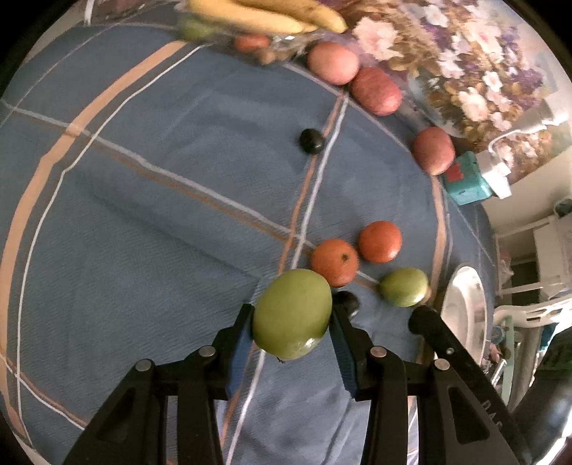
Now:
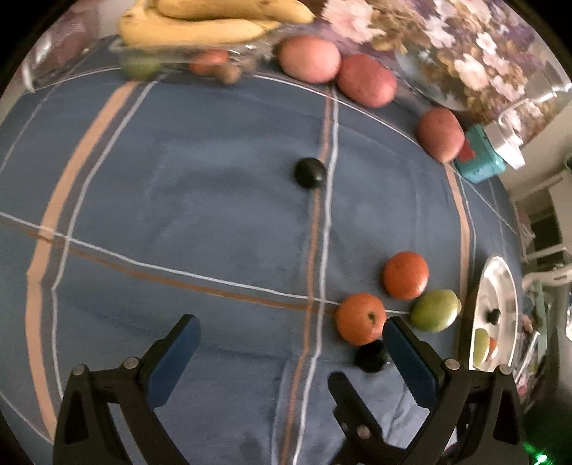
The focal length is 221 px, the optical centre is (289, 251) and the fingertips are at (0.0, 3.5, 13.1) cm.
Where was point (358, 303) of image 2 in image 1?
[333, 243]
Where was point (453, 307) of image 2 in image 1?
[422, 285]
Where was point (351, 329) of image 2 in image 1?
[324, 265]
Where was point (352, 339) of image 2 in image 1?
[323, 276]
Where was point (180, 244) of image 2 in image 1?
[193, 161]
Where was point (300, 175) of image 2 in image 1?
[304, 140]
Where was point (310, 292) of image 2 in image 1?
[292, 228]
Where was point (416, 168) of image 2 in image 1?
[404, 169]
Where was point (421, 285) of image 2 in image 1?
[393, 253]
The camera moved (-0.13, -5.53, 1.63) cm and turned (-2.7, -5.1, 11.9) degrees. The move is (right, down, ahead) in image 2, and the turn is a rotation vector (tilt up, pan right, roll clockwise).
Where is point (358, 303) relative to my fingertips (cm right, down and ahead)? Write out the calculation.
Same point in image 1: (333, 243)
Lens distortion: small
With the camera's turn undone = (333, 243) rotated by (2.7, 5.1, -11.9) degrees = (350, 221)
Parallax in y = 221 − 303 = -82 px
Pixels from centre = 221 − 251 = -30 px
Depth = (focal length × move down − pixels from centre × move ahead) ÷ parallax = (221 × (-5.53) − (-30) × 1.63) ÷ (-82) = (-1222.13 − (-48.9)) ÷ (-82) = -1173.23 ÷ (-82) = 14.3 cm
Right of the camera ≈ 4.7 cm
Down from the camera ≈ 3.5 cm
From the fingertips = (right, down, depth) − fingertips = (4.7, 3.5, 14.3) − (0.0, 3.5, 13.1) = (4.7, 0.0, 1.2) cm
Would the fingertips close on that exact spot? maybe
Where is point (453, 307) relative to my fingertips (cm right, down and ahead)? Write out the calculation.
Same point in image 1: (422, 285)
Lens distortion: too large to triangulate
Depth ≈ 15.2 cm
Right of the camera ≈ 14.6 cm
Down from the camera ≈ 5.0 cm
From the fingertips = (right, down, depth) − fingertips = (14.6, 5.0, 15.2) − (0.0, 3.5, 13.1) = (14.6, 1.5, 2.1) cm
Would the fingertips close on that exact spot? no
